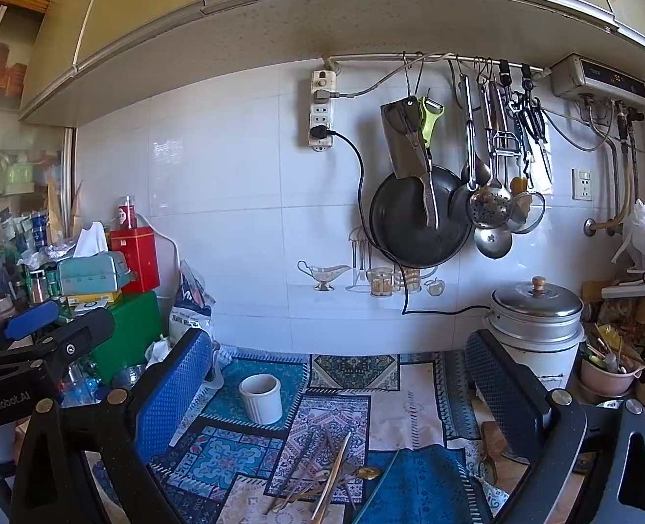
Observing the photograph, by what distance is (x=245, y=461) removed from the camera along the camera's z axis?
490 mm

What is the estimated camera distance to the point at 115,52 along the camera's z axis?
42.0 centimetres

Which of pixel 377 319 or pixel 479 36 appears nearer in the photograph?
pixel 479 36

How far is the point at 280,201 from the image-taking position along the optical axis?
73.9 cm

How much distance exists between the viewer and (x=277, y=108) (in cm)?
68.7

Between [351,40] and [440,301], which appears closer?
[351,40]

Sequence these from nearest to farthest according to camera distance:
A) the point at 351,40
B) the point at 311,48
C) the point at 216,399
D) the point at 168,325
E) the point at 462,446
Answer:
1. the point at 462,446
2. the point at 351,40
3. the point at 311,48
4. the point at 216,399
5. the point at 168,325

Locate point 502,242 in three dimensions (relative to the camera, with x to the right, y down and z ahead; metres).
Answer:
(0.405, -0.040, 0.594)

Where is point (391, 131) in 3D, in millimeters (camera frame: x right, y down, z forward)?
(149, -283, 600)

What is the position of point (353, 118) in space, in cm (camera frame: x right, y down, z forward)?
(7.2, -34.3, 66.0)

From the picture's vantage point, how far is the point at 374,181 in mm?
687

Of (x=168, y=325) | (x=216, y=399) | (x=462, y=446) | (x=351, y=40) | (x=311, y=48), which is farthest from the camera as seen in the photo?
(x=168, y=325)

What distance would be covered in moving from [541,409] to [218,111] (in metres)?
0.863

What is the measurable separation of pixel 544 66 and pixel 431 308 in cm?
72.9

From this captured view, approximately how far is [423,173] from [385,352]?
0.474 m

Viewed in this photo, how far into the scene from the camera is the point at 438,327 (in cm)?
74.0

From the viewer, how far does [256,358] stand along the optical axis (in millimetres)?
834

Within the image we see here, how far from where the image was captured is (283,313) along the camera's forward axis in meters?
0.803

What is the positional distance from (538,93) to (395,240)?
57.6cm

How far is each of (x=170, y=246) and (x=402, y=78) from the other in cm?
78.9

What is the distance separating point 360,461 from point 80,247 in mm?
867

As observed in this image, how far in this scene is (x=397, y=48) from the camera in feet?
1.819

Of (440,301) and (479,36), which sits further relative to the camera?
(440,301)
